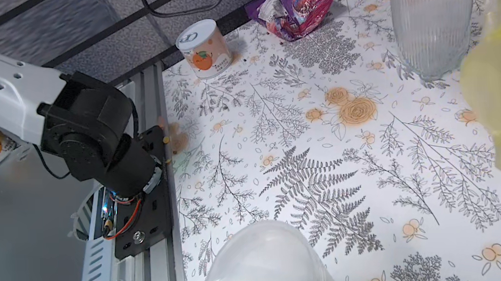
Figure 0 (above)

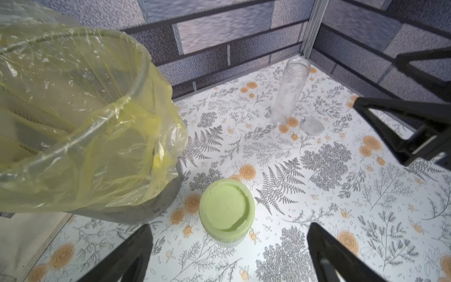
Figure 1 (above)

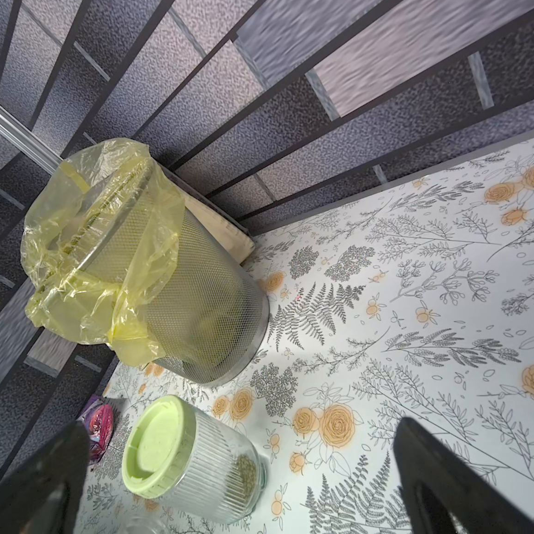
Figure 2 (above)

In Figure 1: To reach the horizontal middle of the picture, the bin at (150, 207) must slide right.
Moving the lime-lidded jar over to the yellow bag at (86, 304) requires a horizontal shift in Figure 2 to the left.
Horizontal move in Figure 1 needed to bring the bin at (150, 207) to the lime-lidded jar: right.
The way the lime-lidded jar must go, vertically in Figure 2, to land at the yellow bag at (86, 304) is up.
